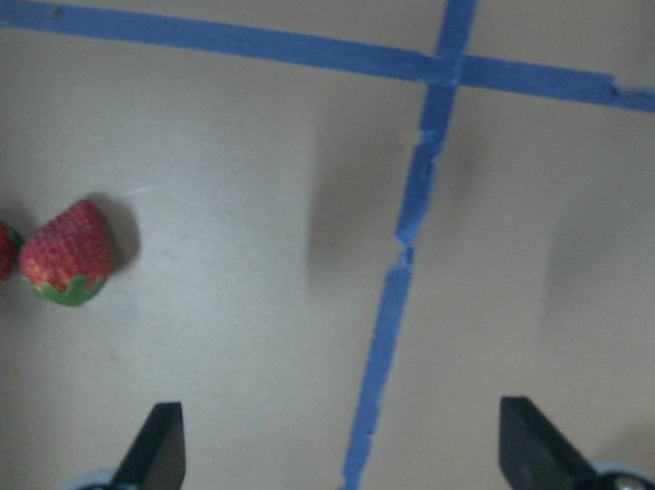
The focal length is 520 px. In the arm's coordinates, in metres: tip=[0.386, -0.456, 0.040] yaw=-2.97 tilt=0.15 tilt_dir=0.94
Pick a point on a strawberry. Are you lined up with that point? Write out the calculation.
Strawberry: at (65, 262)
Spot straight below the gripper: (343, 345)
Error right in the picture ≈ -0.097 m
Error up in the picture ≈ 0.040 m
Picture right, in the arm's axes = (cos(yaw), sin(yaw)) = (cos(-2.97), sin(-2.97)) = (-0.985, -0.171)
Picture up, in the arm's axes = (-sin(yaw), cos(yaw)) = (0.171, -0.985)
Move = error right × picture right + error up × picture up = -0.097 × (-0.985, -0.171) + 0.040 × (0.171, -0.985) = (0.102, -0.023) m
Goal = tip + move = (0.386, -0.456) + (0.102, -0.023) = (0.488, -0.479) m
Distance to move = √(0.102² + (-0.023)²) = 0.105 m
Lined up (within 0.02 m)? 0.105 ≥ 0.02, so no
